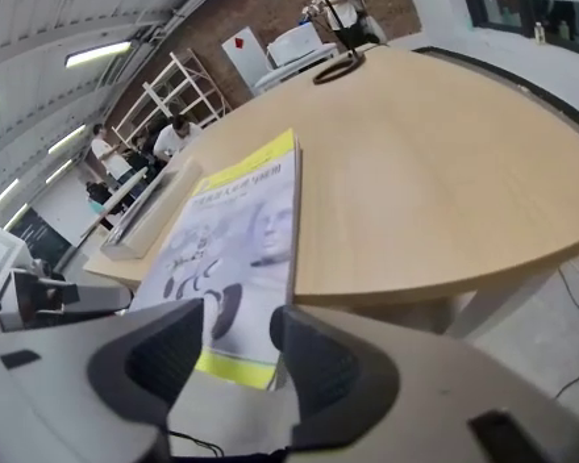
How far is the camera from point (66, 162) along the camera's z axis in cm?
357.5

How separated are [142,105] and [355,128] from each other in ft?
17.519

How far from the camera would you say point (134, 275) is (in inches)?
9.51

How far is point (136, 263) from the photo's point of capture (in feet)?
0.871

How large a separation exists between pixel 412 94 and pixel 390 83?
0.262 ft

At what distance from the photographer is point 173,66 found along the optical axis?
2.393 m

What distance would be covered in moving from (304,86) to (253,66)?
2834 millimetres

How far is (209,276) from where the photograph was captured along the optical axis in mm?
156

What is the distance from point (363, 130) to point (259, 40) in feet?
12.621

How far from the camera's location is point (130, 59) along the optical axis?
213.5cm

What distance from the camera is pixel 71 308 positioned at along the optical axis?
11.0cm

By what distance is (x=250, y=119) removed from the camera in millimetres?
553

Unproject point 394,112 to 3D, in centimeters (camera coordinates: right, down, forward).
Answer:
(14.0, -14.4, 22.0)

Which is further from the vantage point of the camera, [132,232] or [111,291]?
[132,232]

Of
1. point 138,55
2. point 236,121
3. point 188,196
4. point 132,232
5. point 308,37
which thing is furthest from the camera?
point 138,55

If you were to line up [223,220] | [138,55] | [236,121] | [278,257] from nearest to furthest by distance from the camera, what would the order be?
[278,257]
[223,220]
[236,121]
[138,55]

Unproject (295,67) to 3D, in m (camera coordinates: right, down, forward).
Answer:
(0.119, -1.399, 1.396)

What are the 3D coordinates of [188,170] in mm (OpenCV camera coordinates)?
(-214, -130, 374)

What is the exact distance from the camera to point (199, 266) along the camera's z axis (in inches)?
6.80

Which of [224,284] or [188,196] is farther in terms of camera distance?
[188,196]

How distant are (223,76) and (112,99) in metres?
3.433

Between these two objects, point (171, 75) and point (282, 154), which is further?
point (171, 75)

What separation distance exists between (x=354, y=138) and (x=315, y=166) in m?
0.061
